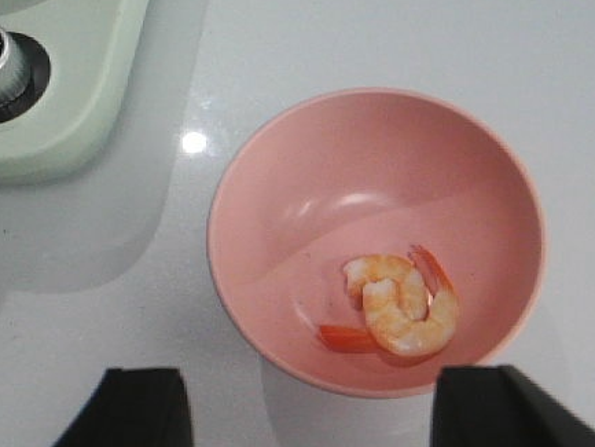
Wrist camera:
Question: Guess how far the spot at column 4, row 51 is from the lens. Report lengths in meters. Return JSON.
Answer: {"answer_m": 0.293}

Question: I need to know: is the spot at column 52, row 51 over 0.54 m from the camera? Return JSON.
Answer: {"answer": false}

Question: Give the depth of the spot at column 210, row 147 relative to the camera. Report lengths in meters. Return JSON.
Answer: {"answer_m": 0.361}

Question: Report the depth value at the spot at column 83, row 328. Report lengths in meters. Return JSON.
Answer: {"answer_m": 0.323}

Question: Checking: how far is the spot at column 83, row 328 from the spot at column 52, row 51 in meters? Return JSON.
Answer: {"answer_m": 0.130}

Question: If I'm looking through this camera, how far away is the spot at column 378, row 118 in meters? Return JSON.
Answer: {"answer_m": 0.304}

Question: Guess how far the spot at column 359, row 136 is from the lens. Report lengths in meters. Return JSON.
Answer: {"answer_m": 0.310}

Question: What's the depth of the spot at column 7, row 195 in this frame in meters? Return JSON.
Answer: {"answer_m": 0.354}

